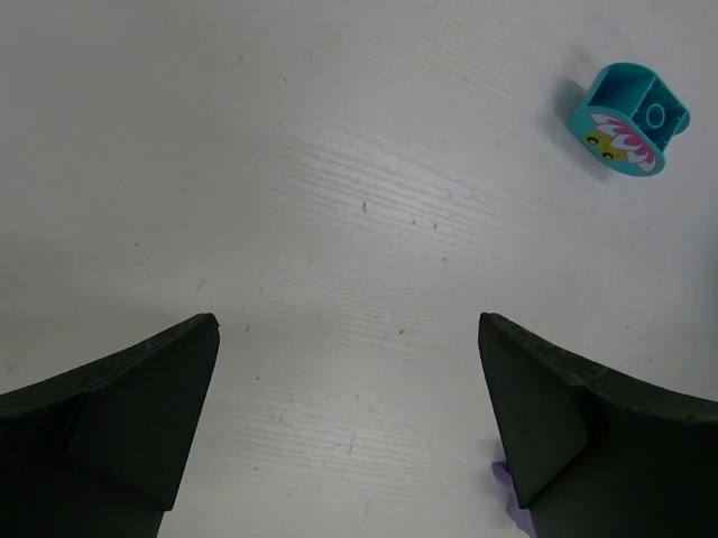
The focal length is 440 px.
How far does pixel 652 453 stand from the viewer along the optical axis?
0.06m

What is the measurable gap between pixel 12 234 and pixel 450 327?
22.0 cm

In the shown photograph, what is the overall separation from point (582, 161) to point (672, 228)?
0.09 m

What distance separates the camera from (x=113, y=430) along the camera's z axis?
0.09 metres

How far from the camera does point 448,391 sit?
0.863ft

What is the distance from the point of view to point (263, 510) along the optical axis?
0.24m

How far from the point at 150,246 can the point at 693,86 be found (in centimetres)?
35.7

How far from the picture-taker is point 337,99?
8.83 inches

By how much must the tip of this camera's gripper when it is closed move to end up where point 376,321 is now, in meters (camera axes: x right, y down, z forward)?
(0.014, 0.009, 0.094)

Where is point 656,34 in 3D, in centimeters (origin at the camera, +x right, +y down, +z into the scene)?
(19.2, -15.7, 28.2)

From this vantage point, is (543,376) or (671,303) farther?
(671,303)

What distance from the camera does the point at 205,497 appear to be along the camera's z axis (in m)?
0.23

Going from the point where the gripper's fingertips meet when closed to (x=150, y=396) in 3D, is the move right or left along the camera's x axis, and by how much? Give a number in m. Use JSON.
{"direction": "left", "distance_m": 0.045}

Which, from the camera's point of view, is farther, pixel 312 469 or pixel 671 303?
pixel 671 303

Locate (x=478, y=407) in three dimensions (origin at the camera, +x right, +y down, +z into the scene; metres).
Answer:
(0.072, 0.082, 0.271)

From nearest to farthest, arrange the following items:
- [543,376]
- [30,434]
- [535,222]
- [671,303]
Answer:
1. [30,434]
2. [543,376]
3. [535,222]
4. [671,303]

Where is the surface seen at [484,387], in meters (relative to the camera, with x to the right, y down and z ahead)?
(0.075, 0.069, 0.271)

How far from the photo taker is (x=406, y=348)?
25.2 cm

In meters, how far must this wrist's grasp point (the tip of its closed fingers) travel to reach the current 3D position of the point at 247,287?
0.09

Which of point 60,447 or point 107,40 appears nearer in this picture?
point 60,447

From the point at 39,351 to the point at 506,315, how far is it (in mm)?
246

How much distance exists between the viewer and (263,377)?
0.748 ft

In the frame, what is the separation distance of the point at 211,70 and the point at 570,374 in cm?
20.0

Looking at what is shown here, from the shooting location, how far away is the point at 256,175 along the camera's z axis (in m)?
0.22

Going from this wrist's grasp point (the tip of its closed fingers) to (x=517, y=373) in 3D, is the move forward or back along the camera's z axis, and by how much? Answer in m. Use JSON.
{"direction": "back", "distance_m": 0.036}

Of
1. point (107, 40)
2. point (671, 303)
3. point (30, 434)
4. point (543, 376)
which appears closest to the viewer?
point (30, 434)
